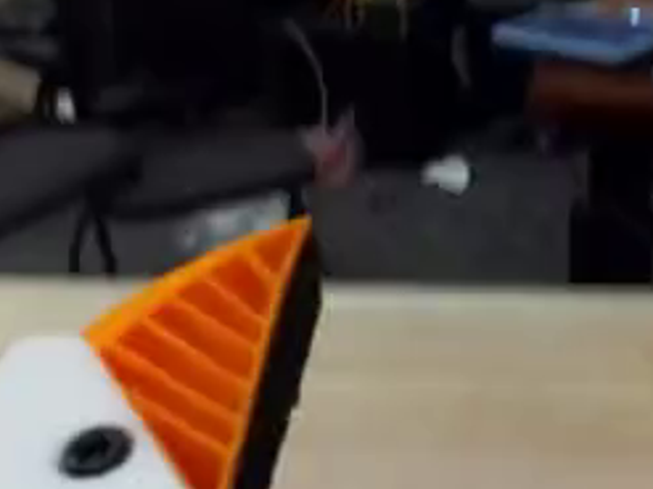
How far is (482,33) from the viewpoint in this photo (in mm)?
3440

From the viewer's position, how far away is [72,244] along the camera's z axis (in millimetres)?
2646

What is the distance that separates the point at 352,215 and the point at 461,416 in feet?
8.15

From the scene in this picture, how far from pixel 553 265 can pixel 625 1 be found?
0.92 metres

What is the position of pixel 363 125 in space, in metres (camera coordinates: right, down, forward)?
(0.131, -0.413, 3.389)

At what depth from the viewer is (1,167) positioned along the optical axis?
214.0 centimetres

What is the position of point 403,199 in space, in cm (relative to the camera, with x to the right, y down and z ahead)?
(24.9, -14.5, 315.1)

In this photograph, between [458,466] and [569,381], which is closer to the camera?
[458,466]

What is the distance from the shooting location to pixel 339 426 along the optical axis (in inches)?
23.88

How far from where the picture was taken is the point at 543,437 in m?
0.57

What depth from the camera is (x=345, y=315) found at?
722 millimetres

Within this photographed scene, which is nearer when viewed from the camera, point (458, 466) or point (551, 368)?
point (458, 466)

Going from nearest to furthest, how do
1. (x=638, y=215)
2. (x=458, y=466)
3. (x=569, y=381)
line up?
(x=458, y=466)
(x=569, y=381)
(x=638, y=215)

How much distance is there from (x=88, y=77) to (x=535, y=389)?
1959 mm

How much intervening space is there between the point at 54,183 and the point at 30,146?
250 mm

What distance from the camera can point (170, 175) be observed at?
2.24 meters

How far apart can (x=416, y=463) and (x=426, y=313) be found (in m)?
0.17

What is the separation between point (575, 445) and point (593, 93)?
3.387 ft

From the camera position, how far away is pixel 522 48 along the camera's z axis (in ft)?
5.46

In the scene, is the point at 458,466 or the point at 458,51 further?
the point at 458,51

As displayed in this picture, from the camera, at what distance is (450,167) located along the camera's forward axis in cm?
336.4

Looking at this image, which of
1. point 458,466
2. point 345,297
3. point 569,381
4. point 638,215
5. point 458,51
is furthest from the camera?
point 458,51

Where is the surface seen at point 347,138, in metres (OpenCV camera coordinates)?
(0.076, -0.359, 3.318)
